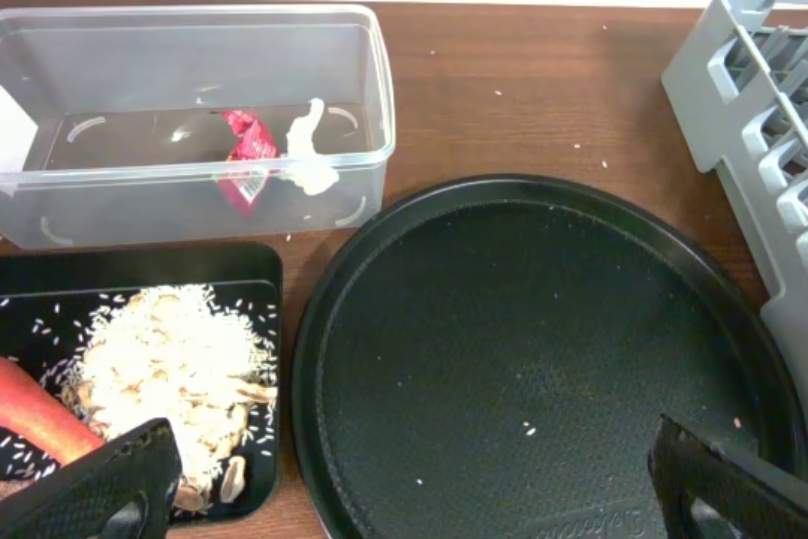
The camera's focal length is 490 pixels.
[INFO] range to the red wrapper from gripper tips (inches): 11.4
